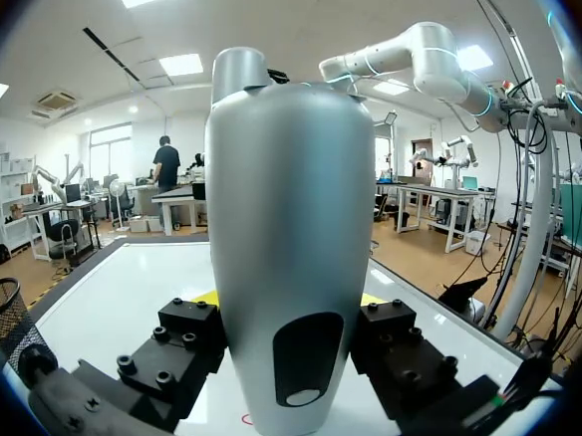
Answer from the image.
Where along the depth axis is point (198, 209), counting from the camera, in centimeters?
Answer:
355.9 cm
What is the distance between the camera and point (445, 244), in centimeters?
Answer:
240.9 cm
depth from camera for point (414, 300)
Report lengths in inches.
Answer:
9.7 in
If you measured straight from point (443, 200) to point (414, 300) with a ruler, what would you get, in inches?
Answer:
145.5 in
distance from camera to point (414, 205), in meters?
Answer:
4.845 m
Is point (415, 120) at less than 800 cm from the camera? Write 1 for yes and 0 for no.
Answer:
1
